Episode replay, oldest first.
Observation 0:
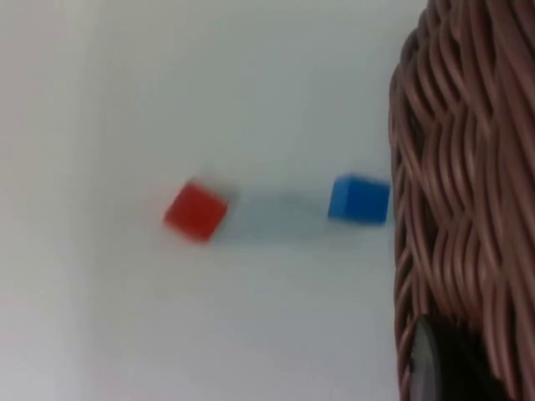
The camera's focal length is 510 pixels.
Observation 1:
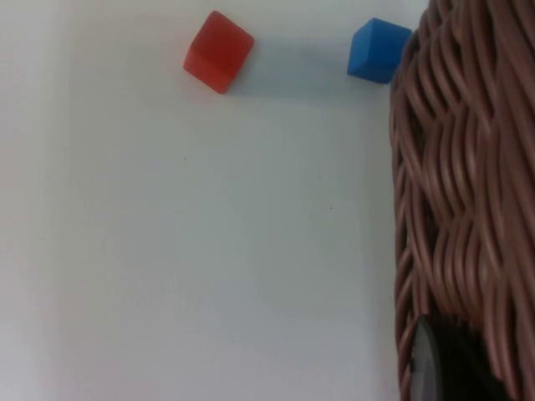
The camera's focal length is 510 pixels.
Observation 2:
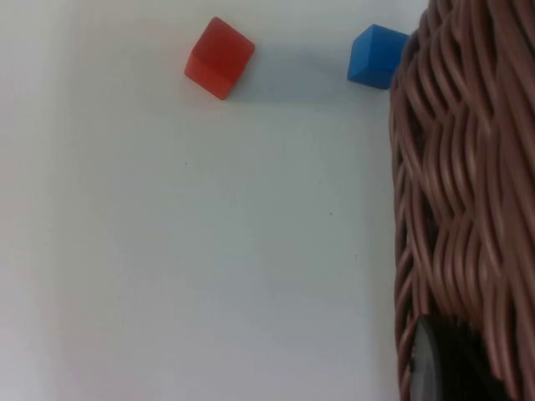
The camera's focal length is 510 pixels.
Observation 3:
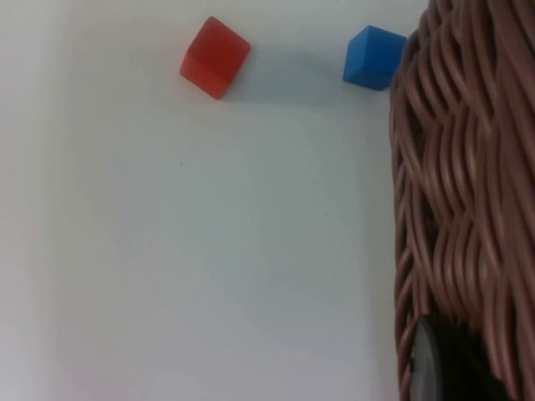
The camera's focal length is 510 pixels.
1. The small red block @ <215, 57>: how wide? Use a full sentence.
A gripper closing on the small red block @ <215, 57> needs an opening of about 0.030 metres.
